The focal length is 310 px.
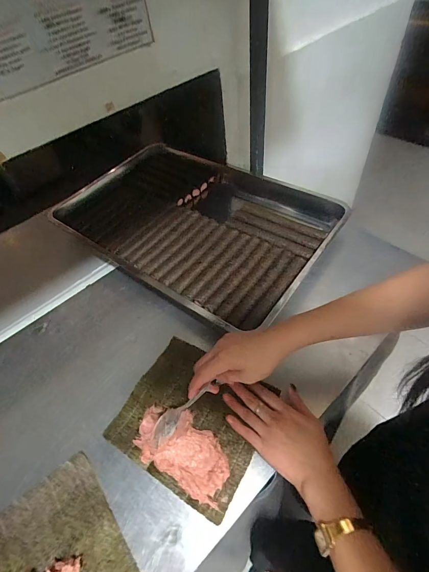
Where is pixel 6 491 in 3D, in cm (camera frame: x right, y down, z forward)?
(-28.1, 27.7, 41.5)

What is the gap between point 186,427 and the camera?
1.425 feet

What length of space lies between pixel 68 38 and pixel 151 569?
68.6 cm

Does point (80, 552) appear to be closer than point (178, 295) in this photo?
Yes

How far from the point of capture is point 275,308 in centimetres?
50.1

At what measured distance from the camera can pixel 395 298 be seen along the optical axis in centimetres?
35.1

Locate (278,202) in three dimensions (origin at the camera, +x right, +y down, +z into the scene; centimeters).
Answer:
(15.1, -19.8, 72.7)

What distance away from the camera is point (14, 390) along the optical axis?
518 millimetres

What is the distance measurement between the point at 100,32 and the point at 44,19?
0.271 feet

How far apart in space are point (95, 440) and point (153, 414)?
0.095 meters

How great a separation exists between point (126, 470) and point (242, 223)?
0.496m

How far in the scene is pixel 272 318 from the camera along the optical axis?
0.492 metres

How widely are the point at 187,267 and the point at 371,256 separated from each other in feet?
1.200

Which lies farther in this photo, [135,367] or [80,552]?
[135,367]

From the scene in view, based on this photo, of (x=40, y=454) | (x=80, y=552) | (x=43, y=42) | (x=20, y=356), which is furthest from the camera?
(x=20, y=356)

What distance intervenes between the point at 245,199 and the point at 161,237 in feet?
0.799

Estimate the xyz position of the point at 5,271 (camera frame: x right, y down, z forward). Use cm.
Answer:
(-46.5, -3.1, 68.4)

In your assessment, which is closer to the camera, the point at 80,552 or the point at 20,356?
the point at 80,552

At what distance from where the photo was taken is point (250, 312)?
20.83 inches

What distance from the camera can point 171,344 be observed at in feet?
1.706

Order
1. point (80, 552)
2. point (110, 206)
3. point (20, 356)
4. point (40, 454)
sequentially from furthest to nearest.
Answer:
point (110, 206), point (20, 356), point (40, 454), point (80, 552)

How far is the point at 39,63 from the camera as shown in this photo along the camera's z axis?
1.380 feet

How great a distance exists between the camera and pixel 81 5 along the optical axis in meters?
0.410
